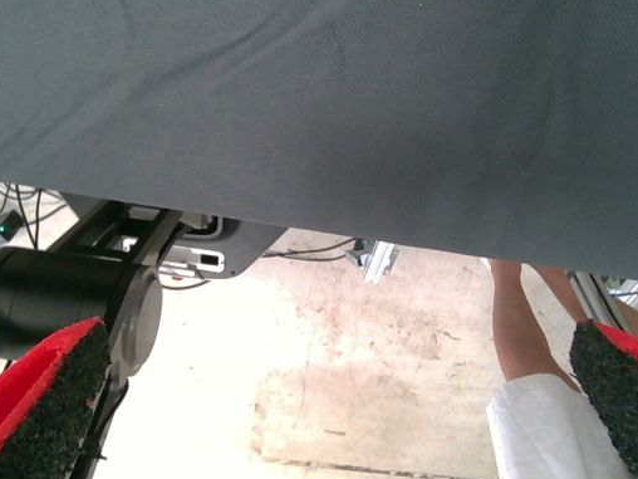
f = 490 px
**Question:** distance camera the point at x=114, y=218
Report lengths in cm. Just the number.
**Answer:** 70.8

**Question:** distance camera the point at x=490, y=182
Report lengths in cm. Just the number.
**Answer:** 20.6

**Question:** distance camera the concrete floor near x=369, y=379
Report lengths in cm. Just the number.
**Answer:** 172.9

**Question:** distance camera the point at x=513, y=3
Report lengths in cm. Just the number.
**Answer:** 16.1

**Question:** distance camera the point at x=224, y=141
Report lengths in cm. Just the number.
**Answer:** 19.8

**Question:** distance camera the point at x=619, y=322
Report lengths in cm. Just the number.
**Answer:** 91.5

